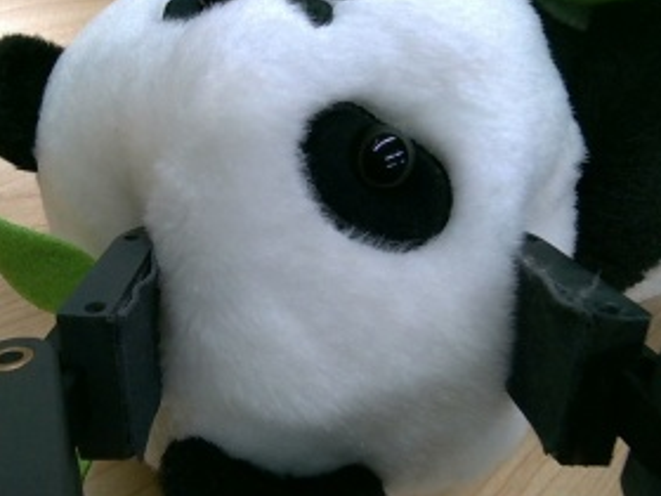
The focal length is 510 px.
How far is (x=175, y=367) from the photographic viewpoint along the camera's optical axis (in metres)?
0.077

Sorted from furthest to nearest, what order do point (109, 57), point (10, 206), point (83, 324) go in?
point (10, 206) > point (109, 57) > point (83, 324)

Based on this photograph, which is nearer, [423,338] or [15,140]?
[423,338]

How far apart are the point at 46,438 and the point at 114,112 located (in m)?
0.054

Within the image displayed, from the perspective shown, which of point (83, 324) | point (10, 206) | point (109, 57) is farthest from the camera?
point (10, 206)

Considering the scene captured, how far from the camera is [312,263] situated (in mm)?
71

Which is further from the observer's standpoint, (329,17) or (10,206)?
(10,206)

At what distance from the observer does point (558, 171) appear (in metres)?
0.086

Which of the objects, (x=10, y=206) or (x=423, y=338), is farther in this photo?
(x=10, y=206)

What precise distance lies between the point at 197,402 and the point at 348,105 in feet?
0.161

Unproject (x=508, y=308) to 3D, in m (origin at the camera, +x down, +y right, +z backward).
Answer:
(0.009, 0.026, -0.079)

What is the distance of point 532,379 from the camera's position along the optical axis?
0.251 ft

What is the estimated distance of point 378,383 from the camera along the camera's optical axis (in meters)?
0.074

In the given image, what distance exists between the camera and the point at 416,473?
0.275 feet

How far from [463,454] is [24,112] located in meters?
0.103

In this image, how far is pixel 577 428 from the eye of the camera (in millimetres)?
69

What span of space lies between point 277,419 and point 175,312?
0.86 inches

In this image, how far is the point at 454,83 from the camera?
0.241 ft

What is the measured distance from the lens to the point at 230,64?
0.068 m

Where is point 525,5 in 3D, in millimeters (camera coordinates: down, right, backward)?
(-36, 29, -80)

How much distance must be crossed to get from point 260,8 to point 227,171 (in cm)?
2.3

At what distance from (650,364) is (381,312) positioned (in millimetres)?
33

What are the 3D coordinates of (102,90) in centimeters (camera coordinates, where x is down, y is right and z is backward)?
(-2.7, -3.9, -8.4)
